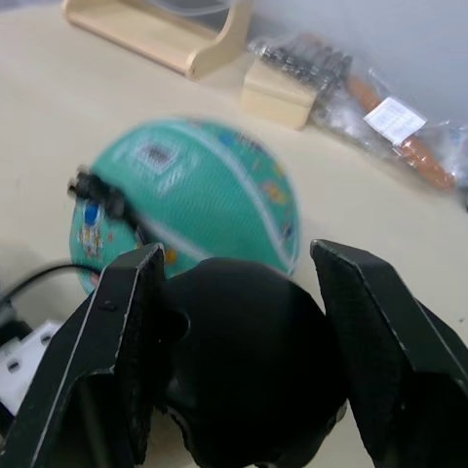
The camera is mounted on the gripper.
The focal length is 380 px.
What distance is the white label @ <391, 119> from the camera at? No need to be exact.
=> roughly 51 cm
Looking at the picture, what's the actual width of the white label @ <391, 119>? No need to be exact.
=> roughly 6 cm
